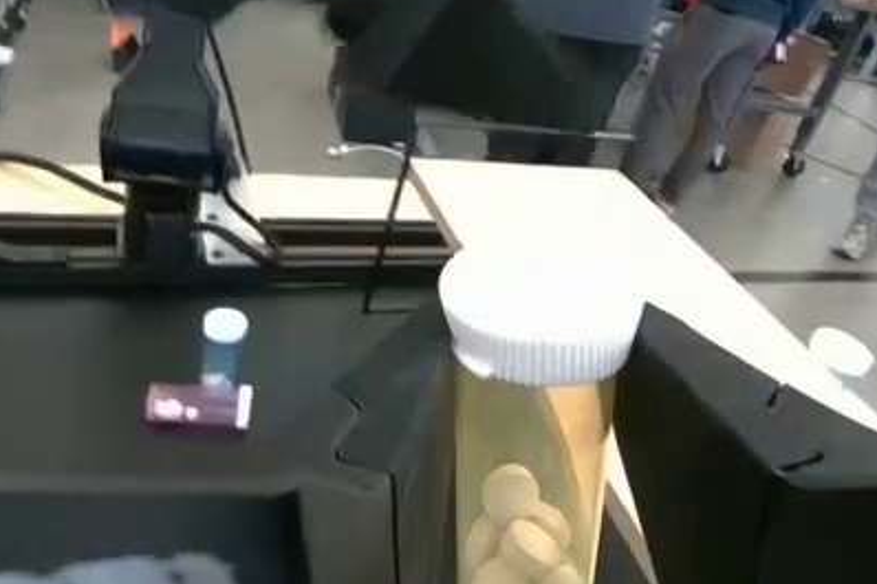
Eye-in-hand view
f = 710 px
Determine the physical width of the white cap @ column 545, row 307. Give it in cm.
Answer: 2.5
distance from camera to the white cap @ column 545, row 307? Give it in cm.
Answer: 9.0
